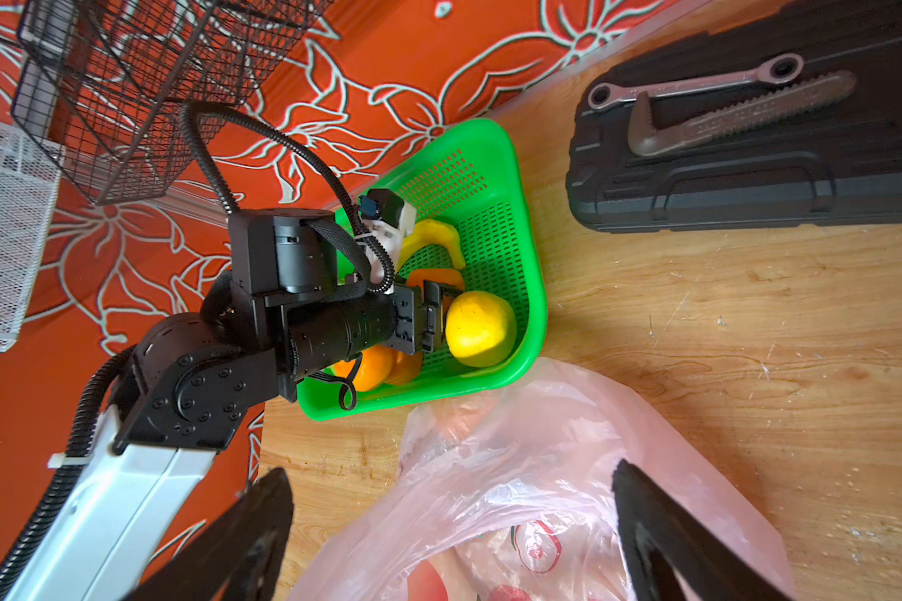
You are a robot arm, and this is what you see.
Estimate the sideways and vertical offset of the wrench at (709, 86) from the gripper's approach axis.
right: 195 mm and up: 101 mm
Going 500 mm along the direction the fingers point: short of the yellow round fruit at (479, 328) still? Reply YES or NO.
NO
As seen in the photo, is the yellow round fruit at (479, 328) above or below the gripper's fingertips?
above
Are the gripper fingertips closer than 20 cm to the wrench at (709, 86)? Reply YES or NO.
NO
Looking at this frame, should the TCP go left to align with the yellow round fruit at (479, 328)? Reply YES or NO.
NO
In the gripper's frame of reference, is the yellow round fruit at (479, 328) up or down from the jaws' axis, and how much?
down: 95 mm
